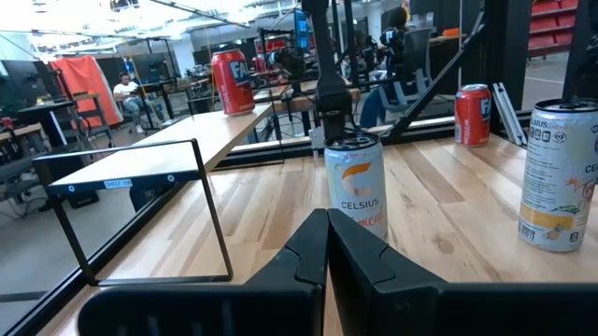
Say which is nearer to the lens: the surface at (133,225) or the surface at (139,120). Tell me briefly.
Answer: The surface at (133,225) sits closer.
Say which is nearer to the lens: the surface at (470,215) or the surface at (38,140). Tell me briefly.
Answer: It looks like the surface at (470,215) is nearer.
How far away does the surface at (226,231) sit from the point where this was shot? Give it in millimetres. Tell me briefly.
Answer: That's 486 millimeters.
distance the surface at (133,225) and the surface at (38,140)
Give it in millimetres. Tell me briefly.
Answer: Roughly 3977 millimeters in a straight line.
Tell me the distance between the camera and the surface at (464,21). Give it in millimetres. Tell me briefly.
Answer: I'd say 3787 millimeters.
